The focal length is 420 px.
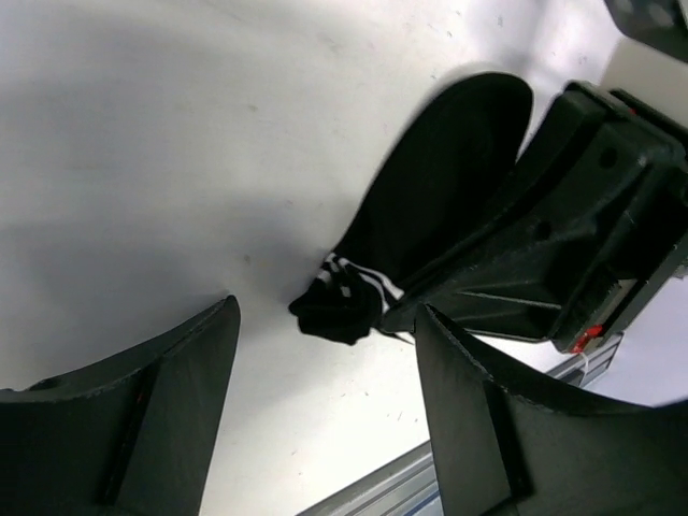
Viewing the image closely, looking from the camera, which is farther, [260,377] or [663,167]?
[260,377]

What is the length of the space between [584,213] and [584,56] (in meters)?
0.156

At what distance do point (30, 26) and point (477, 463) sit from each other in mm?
130

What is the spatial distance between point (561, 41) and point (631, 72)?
80 millimetres

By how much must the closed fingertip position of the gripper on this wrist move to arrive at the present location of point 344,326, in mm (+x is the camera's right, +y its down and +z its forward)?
(7, 9, 22)

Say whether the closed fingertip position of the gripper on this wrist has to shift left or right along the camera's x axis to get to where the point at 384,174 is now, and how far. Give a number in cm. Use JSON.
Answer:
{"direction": "right", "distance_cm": 2.4}

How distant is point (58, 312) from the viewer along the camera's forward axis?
0.116 metres

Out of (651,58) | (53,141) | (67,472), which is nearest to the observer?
(67,472)

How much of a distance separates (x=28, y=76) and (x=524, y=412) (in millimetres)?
119

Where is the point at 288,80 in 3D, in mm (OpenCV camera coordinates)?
(-17, -57, 133)

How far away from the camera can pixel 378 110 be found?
162mm

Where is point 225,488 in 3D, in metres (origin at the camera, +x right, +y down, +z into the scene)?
(-0.054, 0.105, 0.193)

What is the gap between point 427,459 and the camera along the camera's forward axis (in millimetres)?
335

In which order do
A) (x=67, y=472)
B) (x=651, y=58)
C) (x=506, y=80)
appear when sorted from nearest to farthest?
(x=67, y=472) < (x=651, y=58) < (x=506, y=80)

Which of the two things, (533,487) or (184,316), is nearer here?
(533,487)

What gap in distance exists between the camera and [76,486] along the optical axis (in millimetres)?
65

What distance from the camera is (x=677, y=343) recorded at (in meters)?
0.634

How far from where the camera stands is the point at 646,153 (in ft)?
0.438

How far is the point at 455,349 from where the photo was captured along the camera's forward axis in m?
0.099

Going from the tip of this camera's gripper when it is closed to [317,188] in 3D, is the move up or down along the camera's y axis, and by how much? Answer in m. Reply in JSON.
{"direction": "up", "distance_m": 0.045}

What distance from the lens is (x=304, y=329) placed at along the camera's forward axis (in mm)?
177

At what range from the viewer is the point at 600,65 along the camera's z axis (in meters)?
0.266

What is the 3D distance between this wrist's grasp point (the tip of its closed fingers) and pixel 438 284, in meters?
0.058

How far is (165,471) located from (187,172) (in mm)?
79

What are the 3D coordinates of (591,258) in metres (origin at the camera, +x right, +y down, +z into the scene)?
(0.098, -0.001, 0.164)

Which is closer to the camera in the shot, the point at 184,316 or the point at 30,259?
the point at 30,259

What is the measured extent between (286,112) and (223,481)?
0.162 metres
